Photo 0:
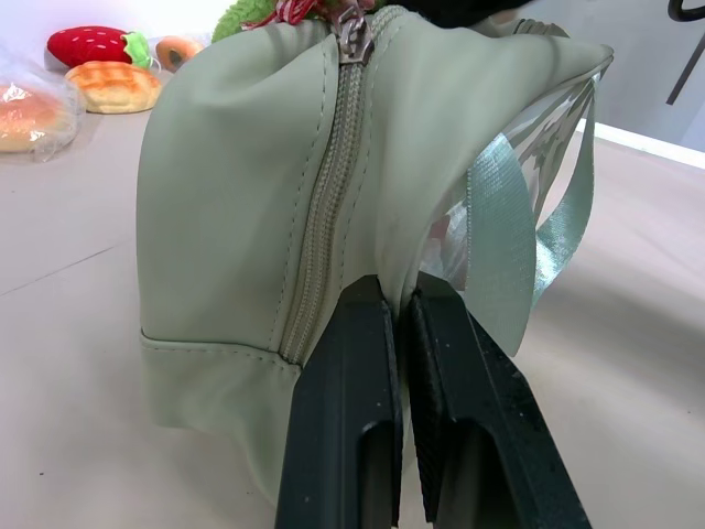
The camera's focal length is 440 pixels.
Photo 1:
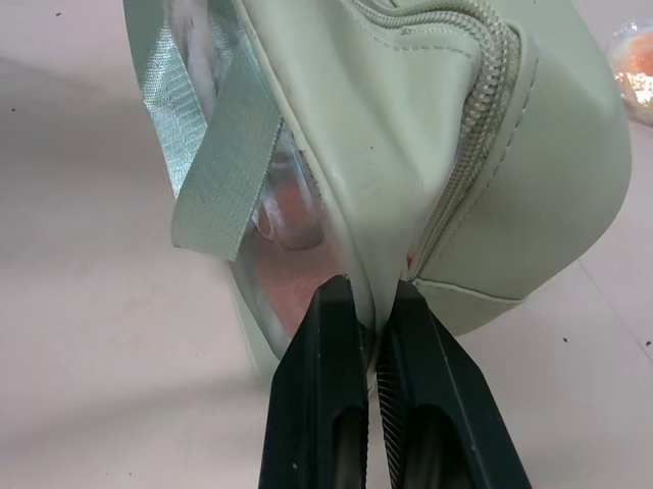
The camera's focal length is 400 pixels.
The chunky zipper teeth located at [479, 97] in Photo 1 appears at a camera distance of 3.2 inches.
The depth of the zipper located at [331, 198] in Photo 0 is 4.2 inches.
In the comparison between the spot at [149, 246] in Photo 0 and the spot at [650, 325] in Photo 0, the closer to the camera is the spot at [149, 246] in Photo 0.
